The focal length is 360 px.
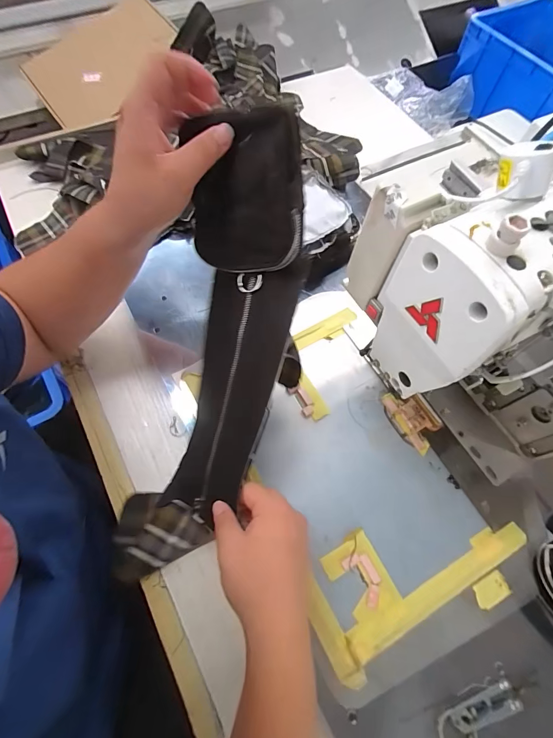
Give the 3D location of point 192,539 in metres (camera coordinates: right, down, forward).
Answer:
(-0.095, 0.193, 0.405)

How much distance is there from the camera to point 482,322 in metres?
0.248

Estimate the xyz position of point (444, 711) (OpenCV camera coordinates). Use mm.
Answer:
(160, 326, 342)

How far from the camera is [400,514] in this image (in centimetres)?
41.4

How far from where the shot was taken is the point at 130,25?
0.822m

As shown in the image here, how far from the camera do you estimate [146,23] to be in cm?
82.5

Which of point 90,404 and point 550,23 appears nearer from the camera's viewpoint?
point 90,404

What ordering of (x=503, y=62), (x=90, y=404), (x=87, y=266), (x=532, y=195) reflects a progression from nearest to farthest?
(x=532, y=195) → (x=87, y=266) → (x=90, y=404) → (x=503, y=62)

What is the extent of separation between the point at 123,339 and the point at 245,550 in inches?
14.05

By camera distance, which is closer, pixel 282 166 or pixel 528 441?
pixel 282 166

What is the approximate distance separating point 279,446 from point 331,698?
0.244 meters

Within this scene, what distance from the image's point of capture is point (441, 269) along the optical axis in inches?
10.23

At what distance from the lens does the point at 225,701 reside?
355 millimetres

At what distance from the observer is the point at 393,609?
37.3 cm

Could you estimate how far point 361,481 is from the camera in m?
0.427

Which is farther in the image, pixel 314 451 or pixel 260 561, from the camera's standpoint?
pixel 314 451

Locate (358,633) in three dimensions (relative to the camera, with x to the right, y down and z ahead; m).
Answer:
(0.083, 0.268, 0.364)

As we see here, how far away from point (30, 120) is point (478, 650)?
1.315 metres

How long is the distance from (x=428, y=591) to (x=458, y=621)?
0.040 metres

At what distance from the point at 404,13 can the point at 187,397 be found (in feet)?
4.795

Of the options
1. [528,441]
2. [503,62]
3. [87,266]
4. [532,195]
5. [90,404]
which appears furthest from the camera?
[503,62]

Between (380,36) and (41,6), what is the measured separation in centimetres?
99.1

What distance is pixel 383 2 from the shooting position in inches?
43.95
